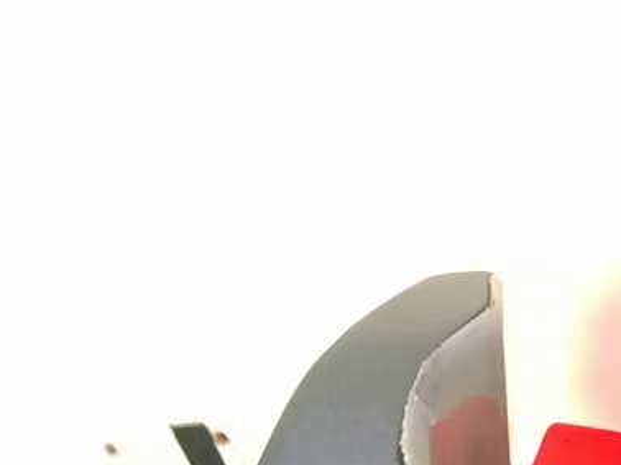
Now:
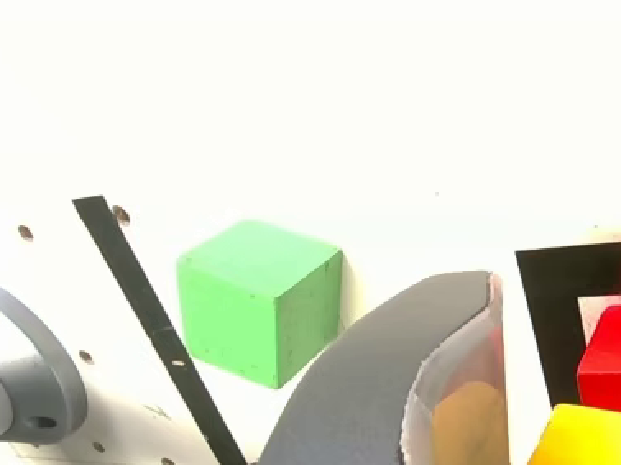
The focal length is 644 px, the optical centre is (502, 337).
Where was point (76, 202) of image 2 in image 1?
[174, 428]
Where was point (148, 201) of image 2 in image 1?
[252, 429]
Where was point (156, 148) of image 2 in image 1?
[270, 387]
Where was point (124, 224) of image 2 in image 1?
[222, 445]
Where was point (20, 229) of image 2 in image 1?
[106, 446]
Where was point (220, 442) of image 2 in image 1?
out of view
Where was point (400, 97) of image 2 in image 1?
[523, 362]
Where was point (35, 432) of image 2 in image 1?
out of view
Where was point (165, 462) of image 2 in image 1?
out of view
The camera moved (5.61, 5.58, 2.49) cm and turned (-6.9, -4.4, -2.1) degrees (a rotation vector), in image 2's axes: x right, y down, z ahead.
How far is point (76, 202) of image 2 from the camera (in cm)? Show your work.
Match in image 1: (174, 428)
Lens distortion: small
Corrected for the turn = (174, 428) rotated by (6.9, 4.4, 2.1) degrees = (235, 337)
Parallax in x = 235 − 76 = 159 px
Pixels from centre = 235 − 502 = -267 px
Depth = (focal length × move right − pixels from centre × move ahead) ÷ parallax = (644 × 5.61 − (-267) × 2.49) ÷ 159 = (3612.84 − (-664.83)) ÷ 159 = 4277.67 ÷ 159 = 26.9 cm
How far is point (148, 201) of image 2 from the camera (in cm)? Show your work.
Match in image 1: (252, 429)
Lens distortion: small
Corrected for the turn = (252, 429) rotated by (6.9, 4.4, 2.1) degrees = (308, 341)
Parallax in x = 308 − 148 = 160 px
Pixels from centre = 308 − 502 = -194 px
Depth = (focal length × move right − pixels from centre × move ahead) ÷ parallax = (644 × 5.61 − (-194) × 2.49) ÷ 160 = (3612.84 − (-483.06)) ÷ 160 = 4095.9 ÷ 160 = 25.6 cm
